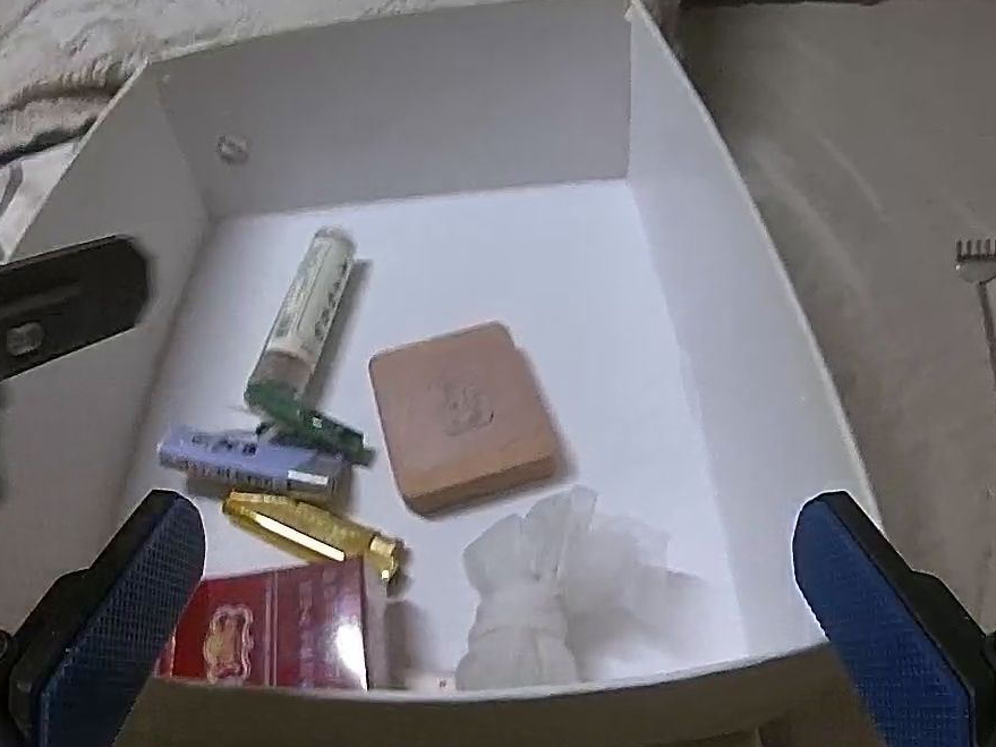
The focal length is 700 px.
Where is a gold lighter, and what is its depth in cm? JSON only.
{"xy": [316, 529], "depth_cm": 24.7}
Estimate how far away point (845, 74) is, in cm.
51.0
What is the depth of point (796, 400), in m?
0.17
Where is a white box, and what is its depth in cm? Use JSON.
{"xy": [769, 289], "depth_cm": 18.2}
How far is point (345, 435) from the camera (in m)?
0.28
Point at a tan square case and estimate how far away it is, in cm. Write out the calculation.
Location: (464, 414)
Edges: (385, 442), (542, 395)
Apparent span = sqrt((542 - 385)^2 + (442 - 395)^2) = 164 px
Physical span ≈ 6.5 cm
Depth = focal length * physical span / apparent span = 700 * 6.5 / 164 = 27.7 cm
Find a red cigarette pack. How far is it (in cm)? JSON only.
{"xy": [271, 624], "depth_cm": 20.1}
